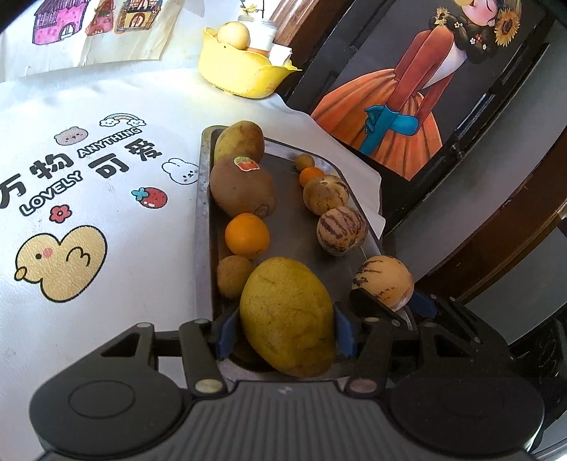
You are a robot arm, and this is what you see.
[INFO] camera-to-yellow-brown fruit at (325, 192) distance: 267 millimeters
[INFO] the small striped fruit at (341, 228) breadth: 49 millimeters
